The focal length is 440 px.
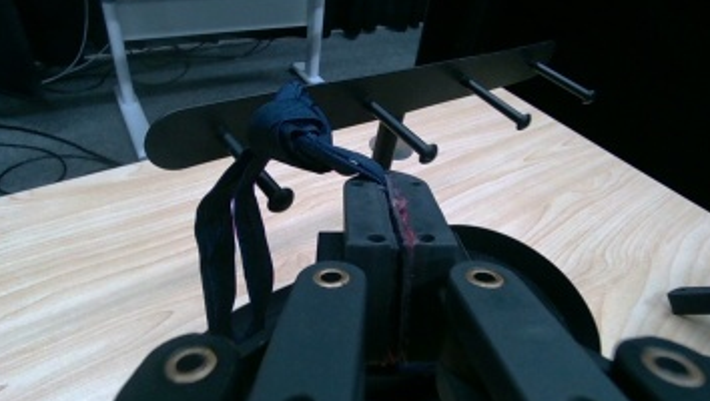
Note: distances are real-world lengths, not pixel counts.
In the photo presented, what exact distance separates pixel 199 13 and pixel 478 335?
1.664 metres

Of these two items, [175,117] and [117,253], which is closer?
[175,117]

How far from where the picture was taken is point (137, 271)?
322 millimetres

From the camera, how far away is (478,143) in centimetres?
52.0

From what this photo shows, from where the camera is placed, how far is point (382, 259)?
8.1 centimetres

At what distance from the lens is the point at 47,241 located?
328 mm

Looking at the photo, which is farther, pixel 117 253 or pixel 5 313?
pixel 117 253

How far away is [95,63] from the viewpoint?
174.9 centimetres

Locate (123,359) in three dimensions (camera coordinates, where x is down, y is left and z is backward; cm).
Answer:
(10.1, 14.8, -27.4)

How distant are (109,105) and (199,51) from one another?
21.09 inches

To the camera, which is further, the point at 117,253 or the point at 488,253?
the point at 488,253

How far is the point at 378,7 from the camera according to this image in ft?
7.564

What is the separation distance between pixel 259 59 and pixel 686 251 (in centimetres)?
182.9

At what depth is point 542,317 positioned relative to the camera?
0.064m

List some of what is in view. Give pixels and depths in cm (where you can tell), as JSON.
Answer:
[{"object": "black peg rack", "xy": [356, 103], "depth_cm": 18.2}, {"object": "dark blue knotted cord", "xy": [289, 129]}]

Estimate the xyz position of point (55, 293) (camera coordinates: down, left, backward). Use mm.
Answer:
(66, 211, -299)

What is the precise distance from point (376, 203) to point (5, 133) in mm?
1716

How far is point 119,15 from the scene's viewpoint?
53.14 inches
